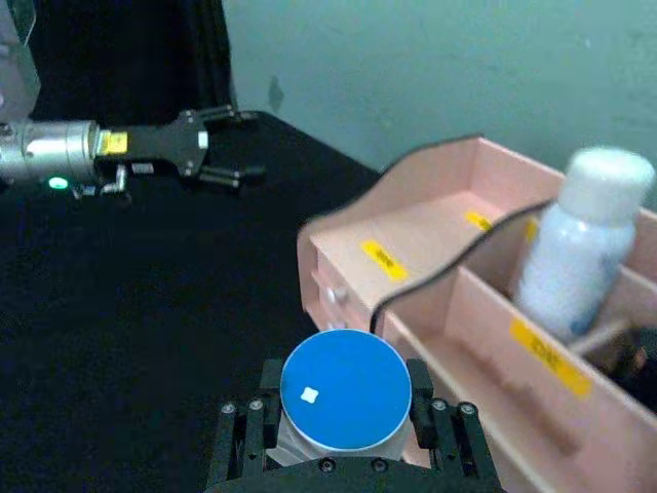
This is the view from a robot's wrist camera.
(1) How far back from the lens is the point at (x=292, y=98), in centimeters? Reply in plain English.
Solution: About 77.4 centimetres from the camera.
(2) Which lies at the greater depth: the point at (x=396, y=294) or the point at (x=482, y=99)? Reply in plain English.
Solution: The point at (x=482, y=99) is deeper.
(3) What distance separates the point at (x=368, y=266) from the camera, in centimeters? Reply in plain English.
Solution: Looks like 30.3 centimetres.
(4) The point at (x=226, y=422) — depth, in centimeters? Reply in plain English.
Solution: Looks like 12.9 centimetres.
(5) What's the z-distance of the point at (x=99, y=69) from the camera, in centimeters? Reply in plain English.
Solution: The camera is 85.4 centimetres from the point at (x=99, y=69).
(6) Taking depth into account, what's the distance between the point at (x=482, y=99) and the point at (x=139, y=101), in centimeters? Reply in plain English.
Solution: Roughly 78.9 centimetres.
(7) Measure how far the point at (x=292, y=98) and the point at (x=226, y=422) are from each other. Use centimeters. Reply in plain English.
Solution: Roughly 73.1 centimetres in a straight line.
